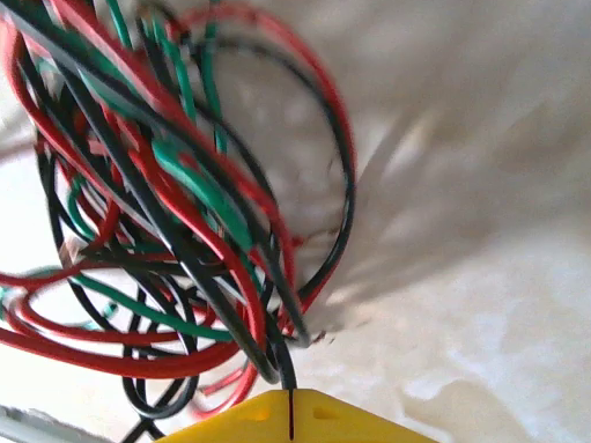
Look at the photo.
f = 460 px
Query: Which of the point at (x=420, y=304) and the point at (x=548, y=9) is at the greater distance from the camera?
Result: The point at (x=420, y=304).
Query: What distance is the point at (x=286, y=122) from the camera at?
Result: About 14.2 cm.
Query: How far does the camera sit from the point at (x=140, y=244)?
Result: About 14.2 cm.
